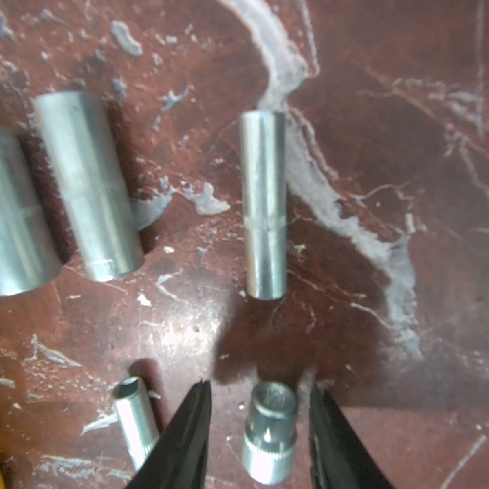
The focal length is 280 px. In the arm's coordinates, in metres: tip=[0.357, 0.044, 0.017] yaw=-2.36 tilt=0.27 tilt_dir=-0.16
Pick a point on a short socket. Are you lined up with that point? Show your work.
Short socket: pixel (269, 428)
Spot straight below the gripper: (258, 397)
Offset right in the image ~ 0.004 m
Offset up in the image ~ -0.006 m
Image right, in the arm's axes = (cos(yaw), sin(yaw)) = (cos(-2.36), sin(-2.36)) = (-0.710, -0.704)
Image up, in the arm's axes = (-sin(yaw), cos(yaw)) = (0.704, -0.710)
Move = offset right * image right + offset up * image up = 0.004 * (-0.710, -0.704) + (-0.006) * (0.704, -0.710) = (-0.007, 0.001) m
Goal = tip + move = (0.357, 0.044) + (-0.007, 0.001) = (0.350, 0.045) m
Distance to move = sqrt((-0.007)**2 + 0.001**2) = 0.007 m
Lined up (within 0.02 m)? 0.007 < 0.02, so yes
